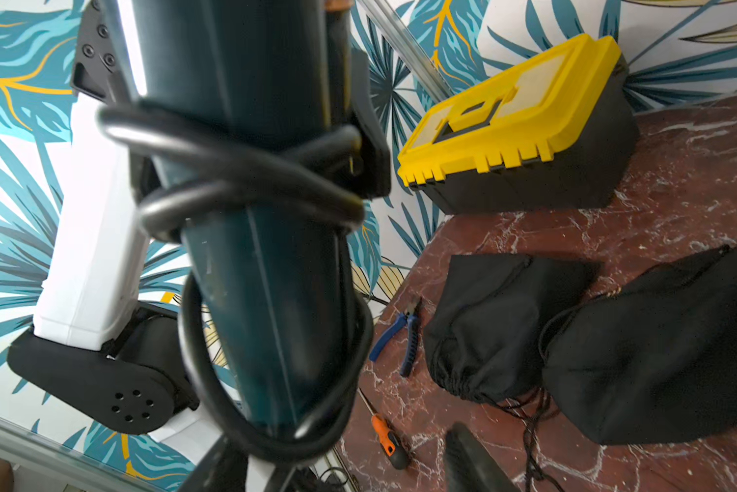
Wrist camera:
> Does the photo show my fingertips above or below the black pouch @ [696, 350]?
below
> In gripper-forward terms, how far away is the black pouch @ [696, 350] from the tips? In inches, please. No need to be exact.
5 in
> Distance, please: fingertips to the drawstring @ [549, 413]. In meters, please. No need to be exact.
0.39 m
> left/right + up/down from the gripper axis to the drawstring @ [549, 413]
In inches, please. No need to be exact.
9 in right / 9 in down
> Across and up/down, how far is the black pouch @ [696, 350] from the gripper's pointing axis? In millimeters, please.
257 mm right / 81 mm down
